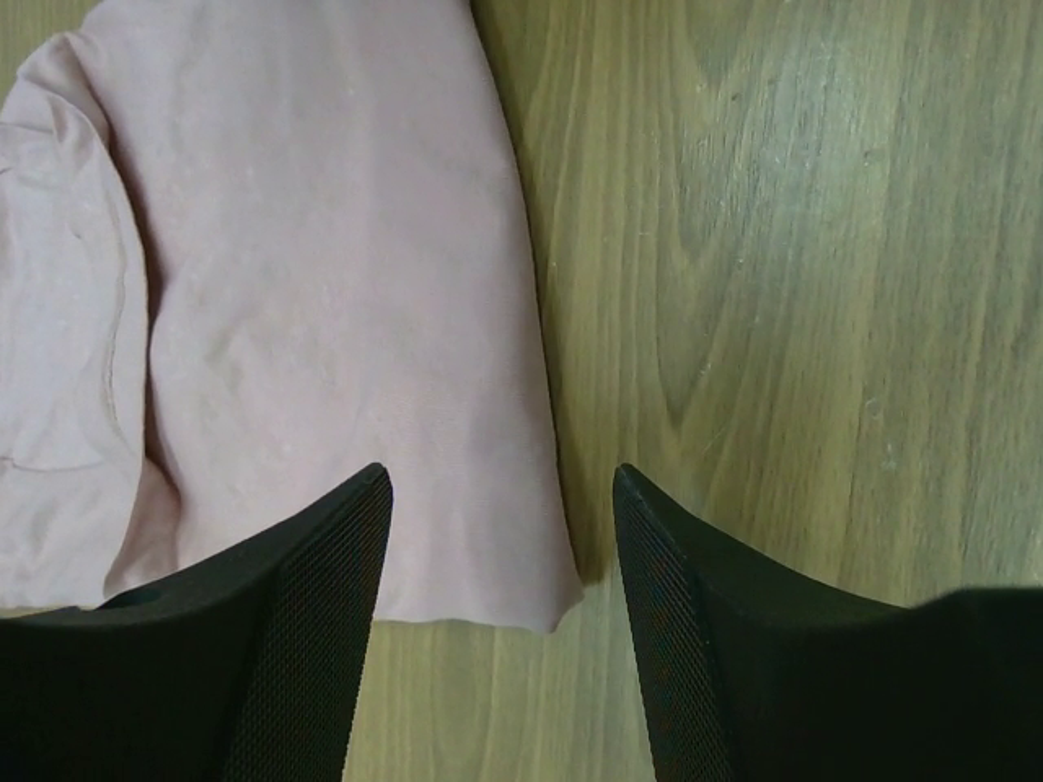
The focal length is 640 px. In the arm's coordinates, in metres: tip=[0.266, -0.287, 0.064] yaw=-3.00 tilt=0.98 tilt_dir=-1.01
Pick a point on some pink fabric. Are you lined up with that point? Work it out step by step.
Pink fabric: pixel (266, 264)
Going straight down, the gripper lands at: (587, 459)
Error right in the picture ≈ -0.130 m
Error up in the picture ≈ 0.070 m
Picture right, in the arm's axes = (cos(yaw), sin(yaw)) = (cos(-3.00), sin(-3.00)) = (-0.990, -0.141)
Picture up, in the arm's axes = (-sin(yaw), cos(yaw)) = (0.141, -0.990)
Move = error right × picture right + error up × picture up = -0.130 × (-0.990, -0.141) + 0.070 × (0.141, -0.990) = (0.139, -0.051) m
Goal = tip + move = (0.266, -0.287) + (0.139, -0.051) = (0.405, -0.338) m
Distance to move = √(0.139² + (-0.051)²) = 0.148 m
Lined up (within 0.02 m)? 0.148 ≥ 0.02, so no
